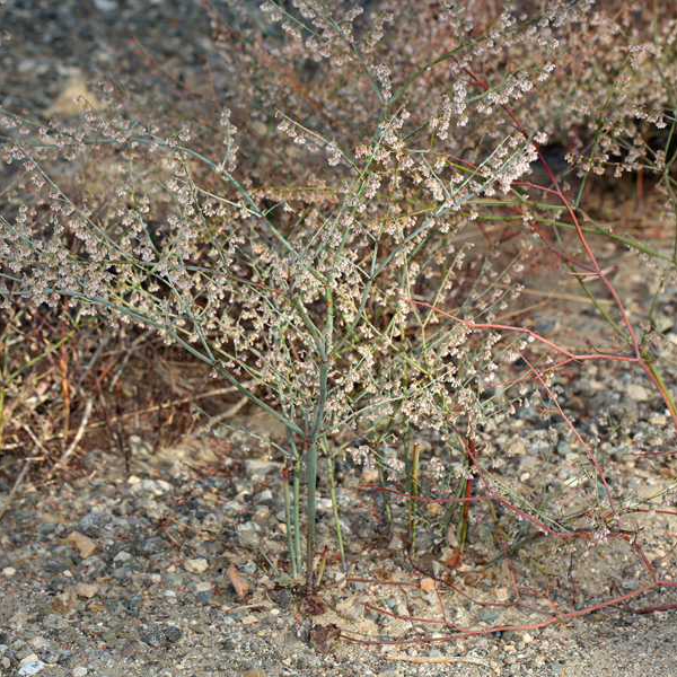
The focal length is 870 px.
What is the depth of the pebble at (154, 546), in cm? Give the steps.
Endpoints: (137, 552), (168, 543)
True span ≈ 10.6 cm
Apparent span = √((168 - 137)² + (552 - 543)²) = 32 px
Distance from the camera = focal length · true span / apparent span = 870 · 10.6 / 32 = 288.2 cm
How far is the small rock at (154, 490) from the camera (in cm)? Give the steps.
Endpoints: (130, 487), (173, 489)
True span ≈ 16.0 cm
Apparent span = √((173 - 130)² + (489 - 487)²) = 43 px
Distance from the camera = focal length · true span / apparent span = 870 · 16.0 / 43 = 323.7 cm
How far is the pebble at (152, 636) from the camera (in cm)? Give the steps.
Endpoints: (141, 638), (167, 638)
True span ≈ 7.5 cm
Apparent span = 167 - 141 = 26 px
Distance from the camera = focal length · true span / apparent span = 870 · 7.5 / 26 = 251.0 cm
